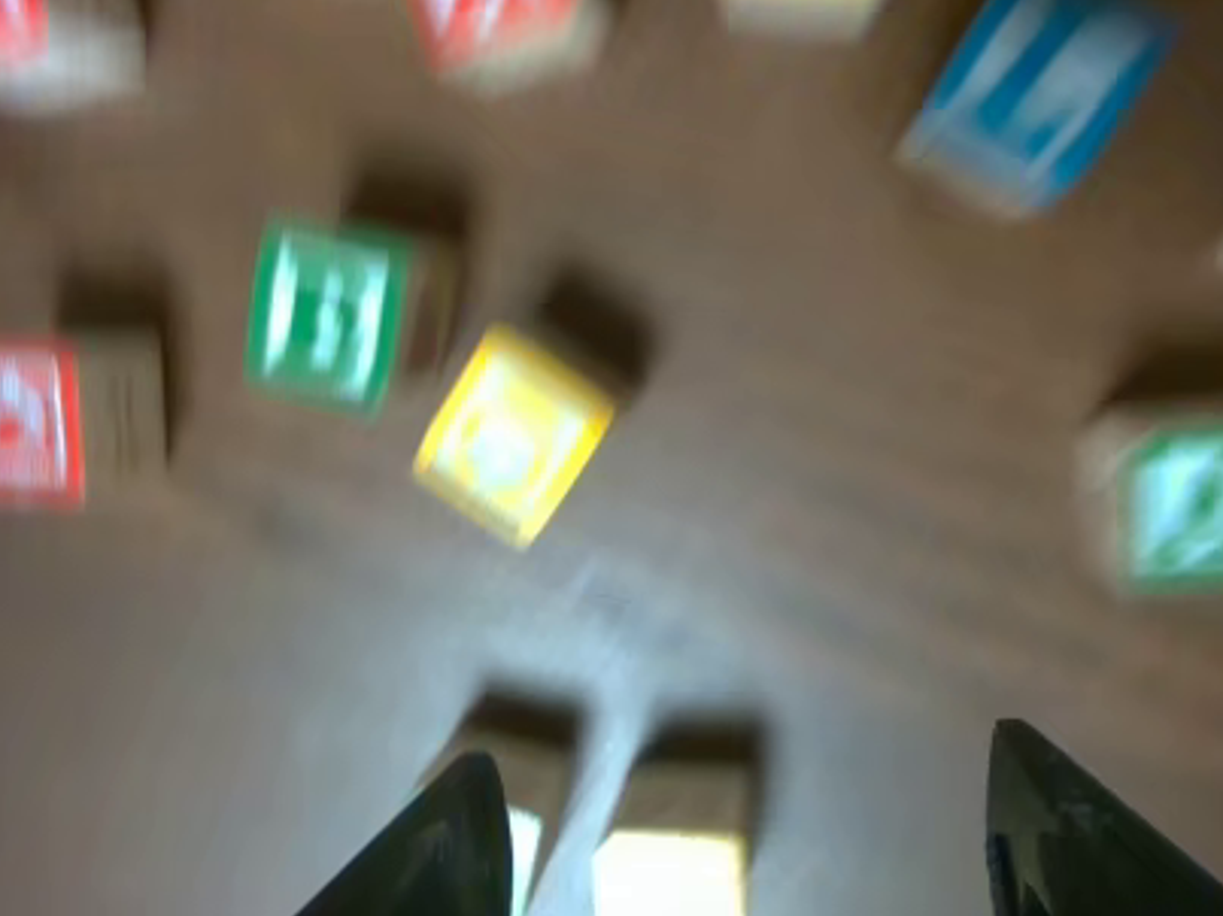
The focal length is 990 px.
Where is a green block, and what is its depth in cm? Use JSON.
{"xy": [1218, 480], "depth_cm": 18.3}
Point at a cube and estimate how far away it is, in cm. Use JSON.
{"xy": [1063, 50], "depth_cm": 17.2}
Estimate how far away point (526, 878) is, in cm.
22.0
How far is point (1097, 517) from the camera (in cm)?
21.5
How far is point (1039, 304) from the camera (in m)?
0.209
